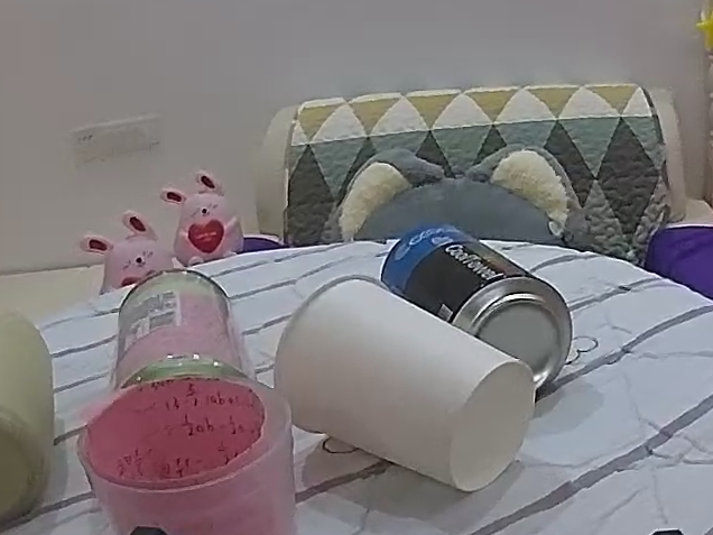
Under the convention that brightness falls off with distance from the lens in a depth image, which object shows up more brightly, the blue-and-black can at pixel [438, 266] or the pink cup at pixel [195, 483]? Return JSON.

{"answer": "the pink cup"}

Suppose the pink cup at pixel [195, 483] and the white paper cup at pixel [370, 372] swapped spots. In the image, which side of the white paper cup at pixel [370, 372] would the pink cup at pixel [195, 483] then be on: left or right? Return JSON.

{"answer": "right"}

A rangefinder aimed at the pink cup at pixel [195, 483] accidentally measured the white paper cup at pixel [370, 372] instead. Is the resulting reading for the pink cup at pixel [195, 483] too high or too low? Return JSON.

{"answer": "too high"}

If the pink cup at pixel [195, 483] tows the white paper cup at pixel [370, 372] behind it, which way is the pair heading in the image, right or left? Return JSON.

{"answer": "left"}

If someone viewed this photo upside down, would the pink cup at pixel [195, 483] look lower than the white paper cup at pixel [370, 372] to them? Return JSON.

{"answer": "no"}

